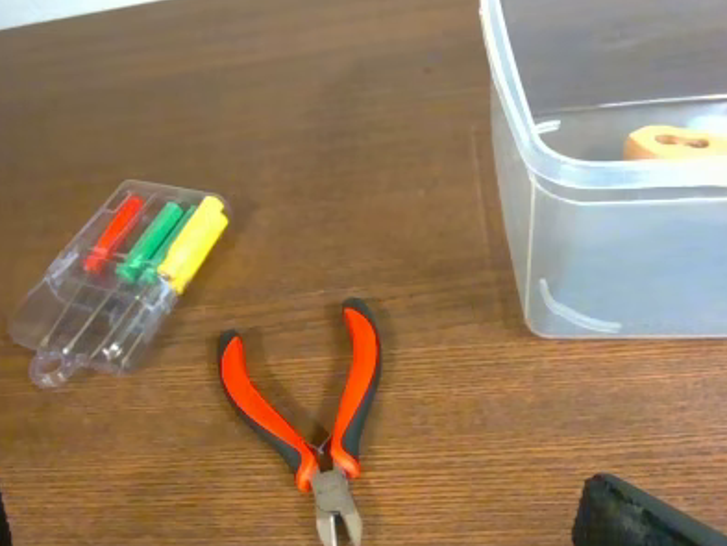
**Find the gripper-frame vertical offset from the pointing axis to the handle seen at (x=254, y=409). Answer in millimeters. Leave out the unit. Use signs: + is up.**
-75

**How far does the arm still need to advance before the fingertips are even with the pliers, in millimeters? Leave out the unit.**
98

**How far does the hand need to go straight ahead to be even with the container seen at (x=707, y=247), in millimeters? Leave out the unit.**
103

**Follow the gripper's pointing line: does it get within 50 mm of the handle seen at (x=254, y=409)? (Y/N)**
N

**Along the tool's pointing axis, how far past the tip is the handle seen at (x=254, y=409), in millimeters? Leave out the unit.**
127

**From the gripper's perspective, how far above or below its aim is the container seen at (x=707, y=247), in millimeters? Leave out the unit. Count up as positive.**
5

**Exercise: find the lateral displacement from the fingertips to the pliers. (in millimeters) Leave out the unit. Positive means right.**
9

